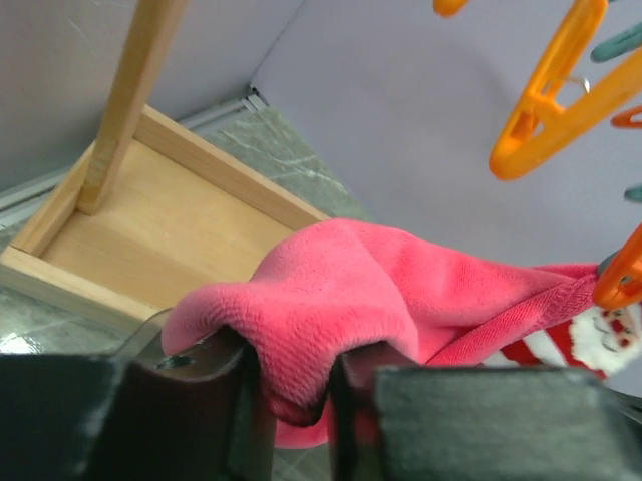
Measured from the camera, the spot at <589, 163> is 0.51m away.
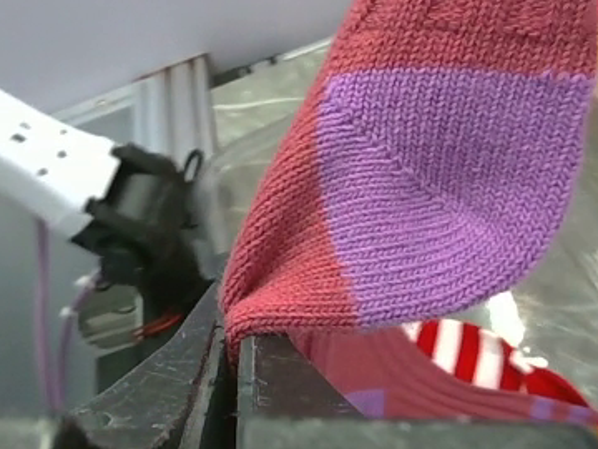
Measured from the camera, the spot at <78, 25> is 0.69m away.
